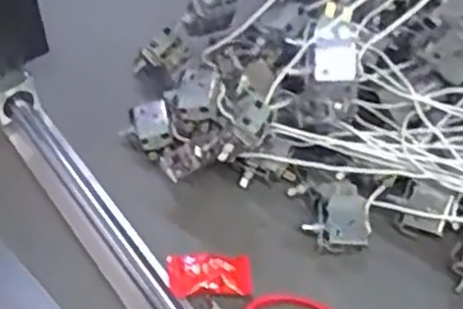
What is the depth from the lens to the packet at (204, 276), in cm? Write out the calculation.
Edges: (167, 276), (251, 274)
Actual span across the view ≈ 6.9 cm
Apparent span = √((251 - 167)² + (276 - 274)²) = 84 px
Focal length ≈ 740 px
Depth = focal length · actual span / apparent span = 740 · 6.9 / 84 = 60.8 cm
